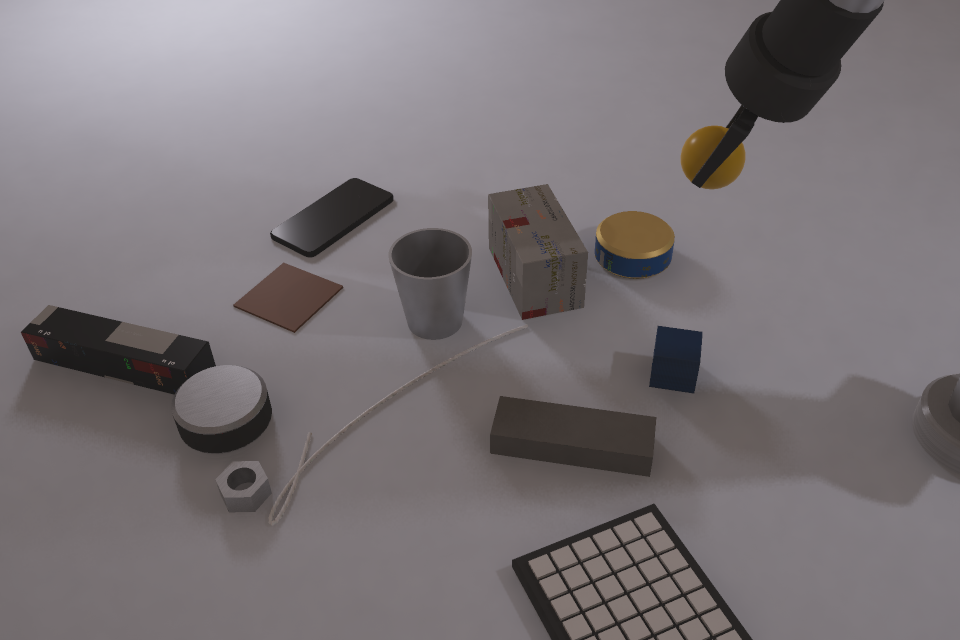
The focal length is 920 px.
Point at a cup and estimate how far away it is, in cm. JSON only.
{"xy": [432, 296], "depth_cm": 88.0}
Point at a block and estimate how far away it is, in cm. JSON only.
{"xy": [676, 359], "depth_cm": 84.3}
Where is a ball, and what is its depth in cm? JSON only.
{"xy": [703, 151], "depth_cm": 84.8}
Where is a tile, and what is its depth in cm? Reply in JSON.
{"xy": [288, 297], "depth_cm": 97.9}
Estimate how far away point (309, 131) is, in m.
1.241
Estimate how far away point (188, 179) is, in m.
1.159
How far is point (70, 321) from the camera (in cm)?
90.2
